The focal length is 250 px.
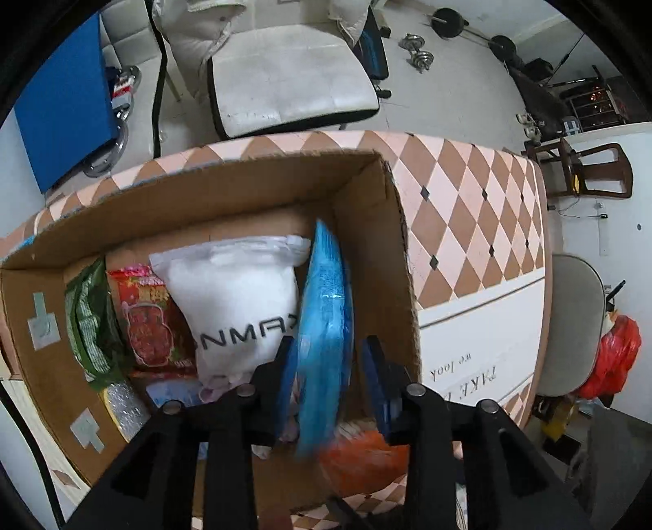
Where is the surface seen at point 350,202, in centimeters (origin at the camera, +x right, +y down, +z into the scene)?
(1.7, -5.6, 18.6)

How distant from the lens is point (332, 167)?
0.143 m

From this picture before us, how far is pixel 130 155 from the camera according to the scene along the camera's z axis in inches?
16.00

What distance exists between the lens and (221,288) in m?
0.160

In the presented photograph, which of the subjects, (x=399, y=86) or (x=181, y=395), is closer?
(x=181, y=395)

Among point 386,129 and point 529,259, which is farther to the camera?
point 386,129

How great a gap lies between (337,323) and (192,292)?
10.2 centimetres

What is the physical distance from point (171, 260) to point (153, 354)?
0.089m

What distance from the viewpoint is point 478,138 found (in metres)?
1.166

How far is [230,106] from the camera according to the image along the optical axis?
18.04 inches

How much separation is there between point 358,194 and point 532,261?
0.399 metres

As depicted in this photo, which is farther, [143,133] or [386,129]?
[386,129]

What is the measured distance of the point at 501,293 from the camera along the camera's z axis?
0.324 metres

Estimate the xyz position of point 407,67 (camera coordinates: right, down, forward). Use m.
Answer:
(0.454, -1.198, 1.006)

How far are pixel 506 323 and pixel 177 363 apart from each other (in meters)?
0.462

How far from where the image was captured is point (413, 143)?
0.259 meters

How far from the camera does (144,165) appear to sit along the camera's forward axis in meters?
0.184

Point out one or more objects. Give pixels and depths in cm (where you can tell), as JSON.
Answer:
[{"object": "blue packet", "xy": [323, 322]}, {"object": "tablecloth", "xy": [469, 195], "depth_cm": 28.9}, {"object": "green packet", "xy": [88, 322]}, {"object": "white bag", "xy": [240, 301], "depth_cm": 16.3}, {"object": "red packet", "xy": [150, 322], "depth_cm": 16.6}, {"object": "cardboard box", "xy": [379, 245], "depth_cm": 16.1}]
